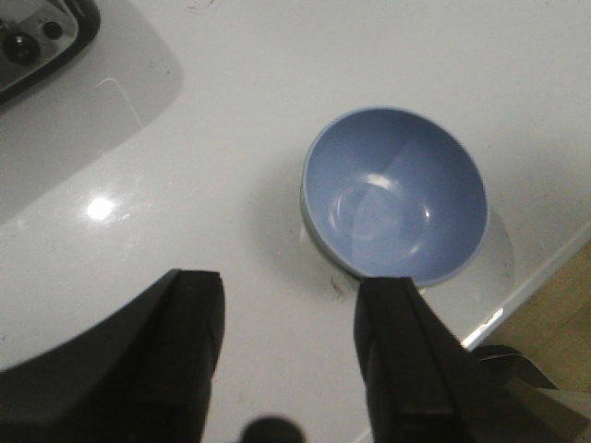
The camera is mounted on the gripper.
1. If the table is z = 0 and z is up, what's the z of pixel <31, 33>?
5.5 centimetres
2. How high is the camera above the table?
36.1 centimetres
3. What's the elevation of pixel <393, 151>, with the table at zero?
3.3 centimetres
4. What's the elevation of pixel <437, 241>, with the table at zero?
2.8 centimetres
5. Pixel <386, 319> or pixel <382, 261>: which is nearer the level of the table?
pixel <382, 261>
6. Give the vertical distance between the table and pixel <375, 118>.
6.1 centimetres
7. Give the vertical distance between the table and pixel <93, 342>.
27.8 centimetres
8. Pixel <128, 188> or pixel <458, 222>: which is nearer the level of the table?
pixel <128, 188>
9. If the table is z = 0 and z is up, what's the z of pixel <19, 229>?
0.0 centimetres
